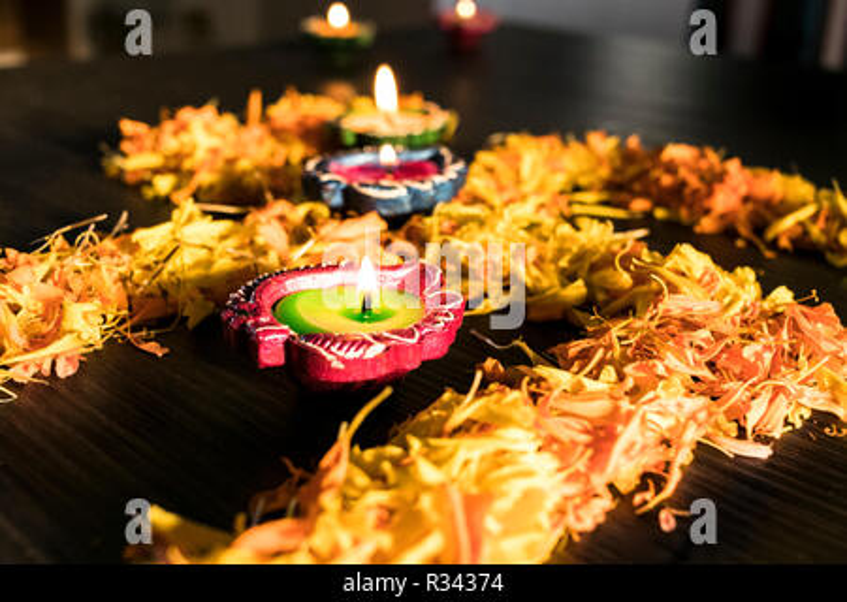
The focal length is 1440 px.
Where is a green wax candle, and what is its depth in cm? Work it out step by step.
Location: (347, 311)
Edges: (273, 311), (422, 311)
Apparent size = 422 − 273 = 149 px
True size ≈ 5.0 cm
Distance = focal length × true size / apparent size = 1440 × 5.0 / 149 = 48.3 cm
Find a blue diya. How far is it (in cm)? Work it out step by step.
Location: (384, 179)
Edges: (303, 181), (465, 175)
Apparent size = √((465 − 303)² + (181 − 175)²) = 162 px
True size ≈ 6.9 cm
Distance = focal length × true size / apparent size = 1440 × 6.9 / 162 = 61.3 cm
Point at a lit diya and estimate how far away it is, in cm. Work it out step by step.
Location: (347, 320)
Edges: (224, 324), (462, 316)
Apparent size = √((462 − 224)² + (324 − 316)²) = 238 px
True size ≈ 7.8 cm
Distance = focal length × true size / apparent size = 1440 × 7.8 / 238 = 47.2 cm
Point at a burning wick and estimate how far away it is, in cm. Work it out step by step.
Location: (367, 286)
Edges: (366, 256), (369, 313)
Apparent size = √((369 − 366)² + (313 − 256)²) = 57 px
True size ≈ 1.9 cm
Distance = focal length × true size / apparent size = 1440 × 1.9 / 57 = 48.0 cm
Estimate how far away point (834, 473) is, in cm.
46.2
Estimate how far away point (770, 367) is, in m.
0.498
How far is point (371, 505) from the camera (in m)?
0.414
